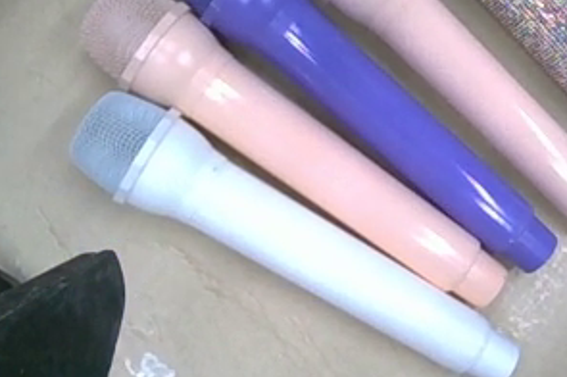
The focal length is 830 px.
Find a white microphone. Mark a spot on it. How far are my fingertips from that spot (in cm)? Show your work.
Where the fingertips would meet: pixel (367, 271), depth ≈ 14.8 cm
White microphone: pixel (285, 235), depth ≈ 38.0 cm
Ahead = object depth - fingertip depth = 38.0 - 14.8 = 23.2 cm
Right of the fingertips ≈ -4.9 cm
Down from the fingertips ≈ 2.2 cm
Straight-line distance = √(ahead² + right² + down²) = √(23.2² + (-4.9)² + 2.2²) = 23.8 cm
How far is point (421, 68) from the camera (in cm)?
41.2
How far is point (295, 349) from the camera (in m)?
0.411
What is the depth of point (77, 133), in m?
0.367
